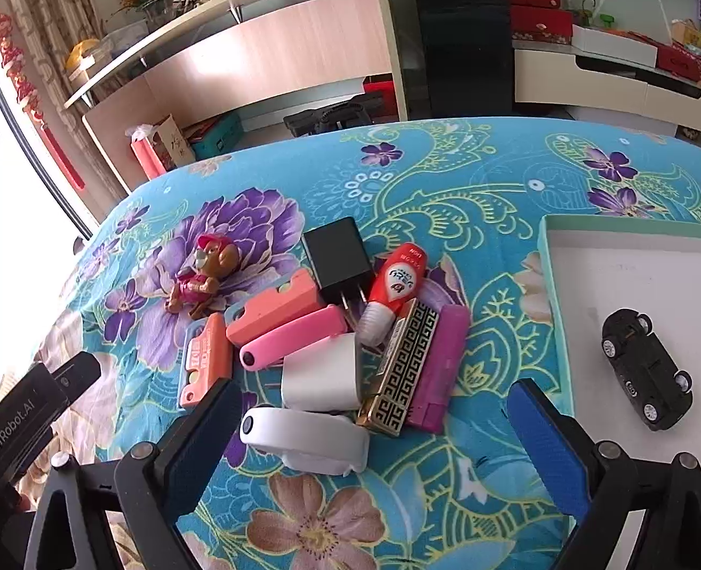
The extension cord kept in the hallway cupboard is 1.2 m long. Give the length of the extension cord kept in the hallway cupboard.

1.2 m

Depth reading at the orange case at (204,360) (millimeters)?

195 millimeters.

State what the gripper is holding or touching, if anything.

The gripper isn't holding anything; its jaws are open.

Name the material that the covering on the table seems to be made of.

Patterned fabric

camera-to-toy dog at (204,275) minus camera-to-black car at (646,368) (millimeters)?

135 millimeters.

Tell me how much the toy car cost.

The photo doesn't show what the toy car cost, so I can't tell.

